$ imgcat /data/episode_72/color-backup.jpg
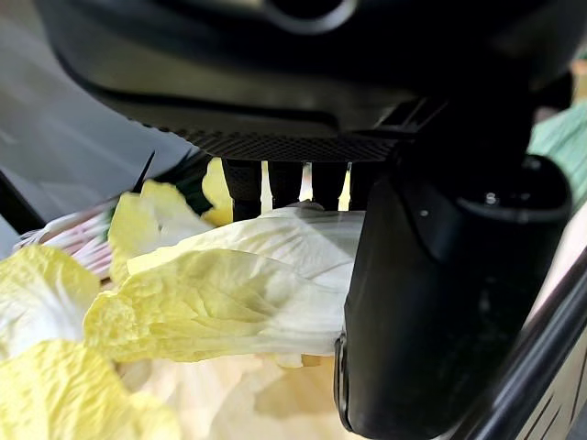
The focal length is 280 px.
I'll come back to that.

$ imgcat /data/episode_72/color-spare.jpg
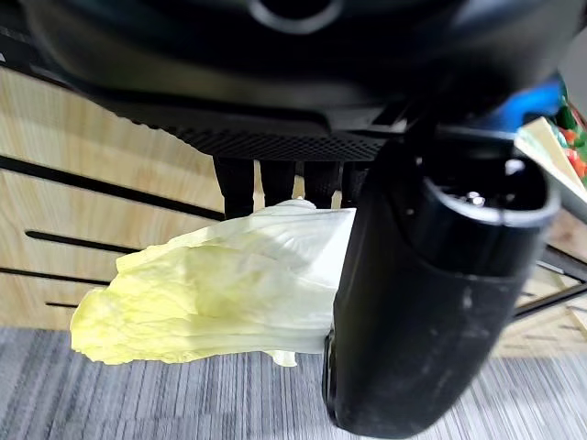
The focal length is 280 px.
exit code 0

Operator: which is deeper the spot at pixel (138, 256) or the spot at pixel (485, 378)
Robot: spot at pixel (485, 378)
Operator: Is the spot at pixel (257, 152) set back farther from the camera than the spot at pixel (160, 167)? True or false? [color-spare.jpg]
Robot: false
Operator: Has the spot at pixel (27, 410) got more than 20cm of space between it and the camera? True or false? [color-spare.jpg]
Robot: true
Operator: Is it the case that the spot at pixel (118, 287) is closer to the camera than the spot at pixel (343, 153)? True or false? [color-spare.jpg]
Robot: false
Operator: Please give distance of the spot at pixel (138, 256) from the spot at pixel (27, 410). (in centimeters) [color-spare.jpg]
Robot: 55.8
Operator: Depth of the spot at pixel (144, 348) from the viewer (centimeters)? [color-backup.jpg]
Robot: 13.8
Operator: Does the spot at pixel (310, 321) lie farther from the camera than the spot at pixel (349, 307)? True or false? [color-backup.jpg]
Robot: true
